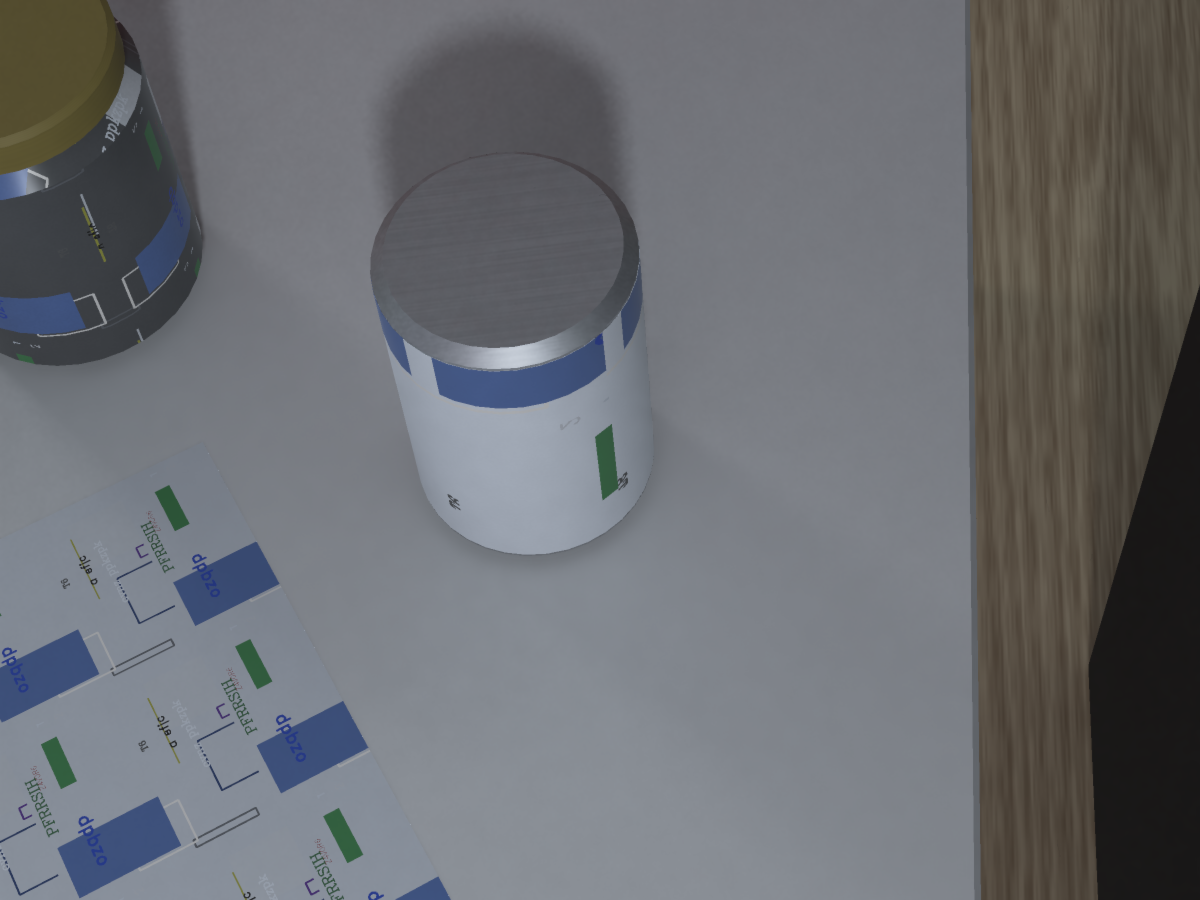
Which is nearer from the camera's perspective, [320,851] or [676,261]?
[320,851]

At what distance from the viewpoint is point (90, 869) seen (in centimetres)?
62.4

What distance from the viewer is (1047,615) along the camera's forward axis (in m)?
1.409

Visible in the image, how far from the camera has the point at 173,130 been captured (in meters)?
0.768

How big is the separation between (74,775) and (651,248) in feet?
0.827

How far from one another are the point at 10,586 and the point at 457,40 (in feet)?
0.834

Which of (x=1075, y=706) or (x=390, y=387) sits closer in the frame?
(x=390, y=387)

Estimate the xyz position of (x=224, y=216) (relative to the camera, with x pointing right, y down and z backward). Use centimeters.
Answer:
(-12.8, -8.0, -74.7)

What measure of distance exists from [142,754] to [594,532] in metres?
0.149

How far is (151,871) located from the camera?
62.2 centimetres

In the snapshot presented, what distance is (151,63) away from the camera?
0.786m

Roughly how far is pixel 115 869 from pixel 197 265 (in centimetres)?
20.8

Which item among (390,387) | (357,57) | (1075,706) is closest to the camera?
(390,387)

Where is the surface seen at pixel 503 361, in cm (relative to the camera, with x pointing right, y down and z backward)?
(-2.6, -2.3, -57.8)

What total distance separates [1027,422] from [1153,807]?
41.9 centimetres

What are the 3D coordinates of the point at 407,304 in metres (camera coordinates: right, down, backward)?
(-0.052, -0.039, -0.586)

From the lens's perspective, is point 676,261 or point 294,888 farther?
point 676,261

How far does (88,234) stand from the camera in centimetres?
66.3

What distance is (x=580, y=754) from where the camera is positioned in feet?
2.078

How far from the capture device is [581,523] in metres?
0.654

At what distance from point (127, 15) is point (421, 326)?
280mm

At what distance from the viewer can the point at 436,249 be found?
59.5cm

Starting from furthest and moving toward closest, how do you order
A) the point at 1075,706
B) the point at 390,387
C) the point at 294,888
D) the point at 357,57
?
1. the point at 1075,706
2. the point at 357,57
3. the point at 390,387
4. the point at 294,888
